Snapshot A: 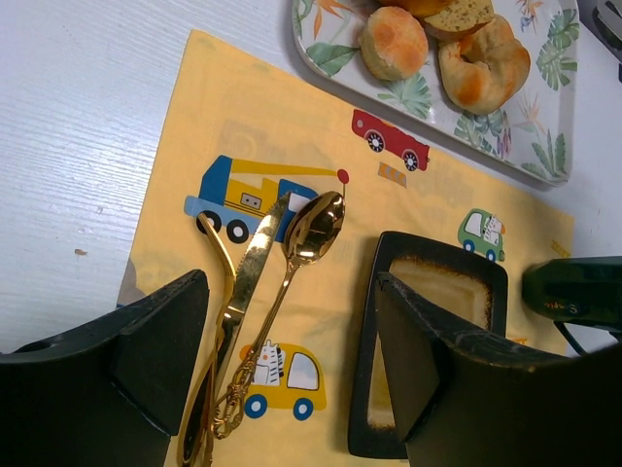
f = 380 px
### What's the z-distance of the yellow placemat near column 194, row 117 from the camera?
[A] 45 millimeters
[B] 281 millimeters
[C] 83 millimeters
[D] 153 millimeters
B

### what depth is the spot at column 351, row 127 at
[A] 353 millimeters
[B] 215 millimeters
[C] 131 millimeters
A

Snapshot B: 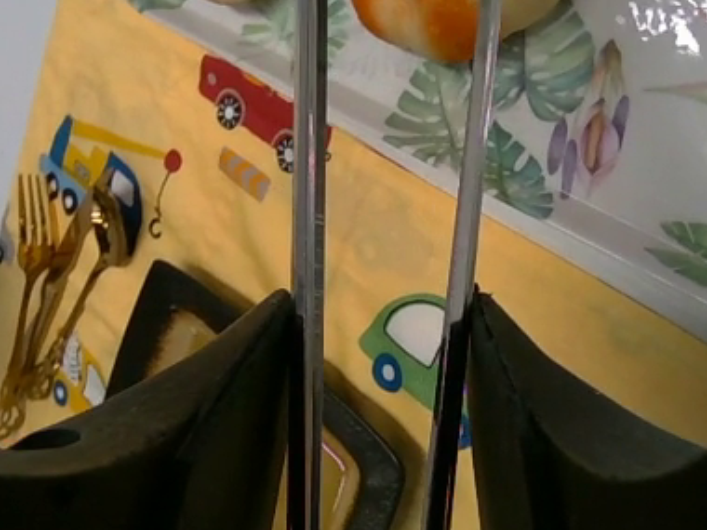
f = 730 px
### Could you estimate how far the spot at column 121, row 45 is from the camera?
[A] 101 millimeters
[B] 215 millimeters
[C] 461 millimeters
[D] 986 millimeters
C

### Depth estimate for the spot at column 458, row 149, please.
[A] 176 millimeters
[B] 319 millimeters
B

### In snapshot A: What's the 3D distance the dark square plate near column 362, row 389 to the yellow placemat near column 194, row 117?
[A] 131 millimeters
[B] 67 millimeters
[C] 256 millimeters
C

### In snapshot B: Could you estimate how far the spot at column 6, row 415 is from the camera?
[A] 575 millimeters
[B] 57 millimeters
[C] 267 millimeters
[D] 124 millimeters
A

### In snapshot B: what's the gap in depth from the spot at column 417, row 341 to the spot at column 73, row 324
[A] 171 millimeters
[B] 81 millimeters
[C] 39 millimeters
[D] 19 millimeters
A

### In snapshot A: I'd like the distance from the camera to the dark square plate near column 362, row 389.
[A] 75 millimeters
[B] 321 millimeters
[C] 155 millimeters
B

